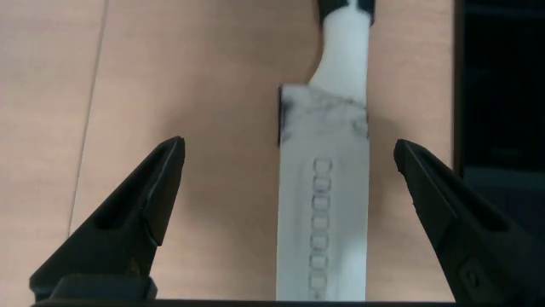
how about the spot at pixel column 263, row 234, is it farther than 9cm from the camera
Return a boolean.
True

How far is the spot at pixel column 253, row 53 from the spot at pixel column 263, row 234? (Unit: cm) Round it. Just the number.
11

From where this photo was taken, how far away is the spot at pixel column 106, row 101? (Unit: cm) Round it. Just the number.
17

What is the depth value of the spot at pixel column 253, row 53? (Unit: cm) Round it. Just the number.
17

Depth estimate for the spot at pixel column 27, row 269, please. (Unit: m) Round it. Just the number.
0.16

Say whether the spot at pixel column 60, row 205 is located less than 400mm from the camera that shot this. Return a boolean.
True

